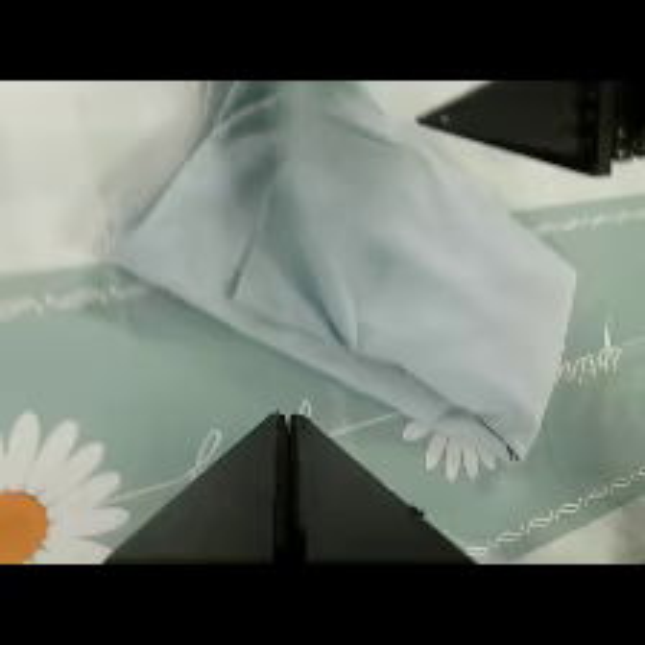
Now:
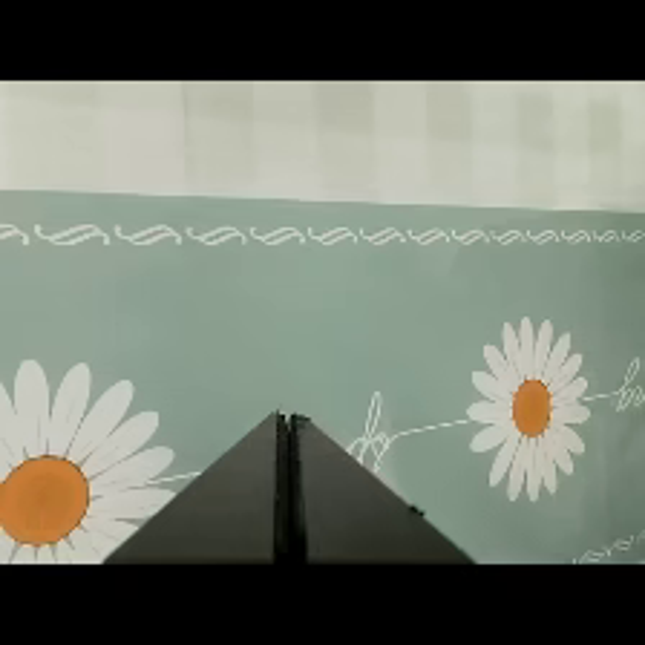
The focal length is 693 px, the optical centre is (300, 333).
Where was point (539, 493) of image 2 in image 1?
[479, 471]
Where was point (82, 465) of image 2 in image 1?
[38, 495]
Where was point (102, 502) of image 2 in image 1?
[60, 525]
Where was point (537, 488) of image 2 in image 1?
[475, 467]
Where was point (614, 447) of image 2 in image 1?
[550, 420]
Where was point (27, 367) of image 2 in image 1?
out of view
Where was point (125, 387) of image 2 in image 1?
[69, 425]
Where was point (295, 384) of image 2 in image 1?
[225, 403]
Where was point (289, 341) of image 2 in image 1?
[214, 366]
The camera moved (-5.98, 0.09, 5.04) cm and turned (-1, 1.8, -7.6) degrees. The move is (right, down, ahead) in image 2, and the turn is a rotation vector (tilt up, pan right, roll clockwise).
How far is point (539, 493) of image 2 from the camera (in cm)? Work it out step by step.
Same point in image 1: (479, 471)
Lens distortion: small
With the camera's turn undone = (479, 471) rotated by (1, -1.8, 7.6) degrees = (437, 478)
Parallax in x = 437 - 539 = -102 px
Pixels from centre = 437 - 300 = 137 px
Depth = (focal length * move right - pixels from centre * move ahead) / parallax = (693 * (-5.98) - 137 * 5.04) / (-102) = (-4144.14 - 690.48) / (-102) = -4834.62 / (-102) = 47.4 cm
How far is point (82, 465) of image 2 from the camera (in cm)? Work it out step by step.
Same point in image 1: (38, 495)
Lens distortion: small
With the camera's turn undone = (38, 495) rotated by (1, -1.8, 7.6) degrees = (-5, 447)
Parallax in x = -5 - 82 = -87 px
Pixels from centre = -5 - 300 = -305 px
Depth = (focal length * move right - pixels from centre * move ahead) / parallax = (693 * (-5.98) - (-305) * 5.04) / (-87) = (-4144.14 - (-1537.2)) / (-87) = -2606.94 / (-87) = 30.0 cm
